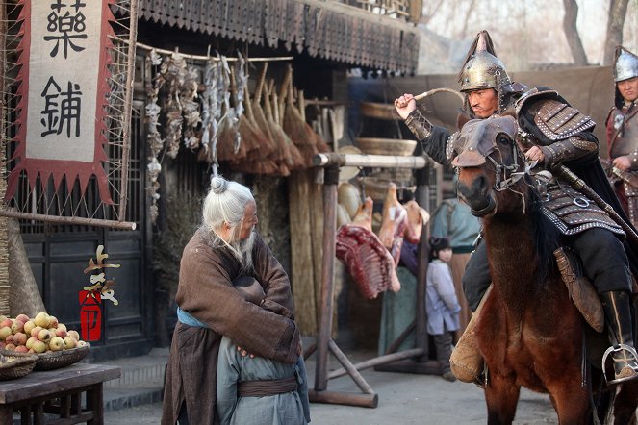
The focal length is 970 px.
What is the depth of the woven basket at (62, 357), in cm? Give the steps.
Endpoints: (35, 364), (90, 352)
Real span ≈ 33.0 cm
Apparent span = sqrt((90 - 35)^2 + (364 - 352)^2) = 56 px
Depth = focal length * real span / apparent span = 970 * 33.0 / 56 = 571.6 cm
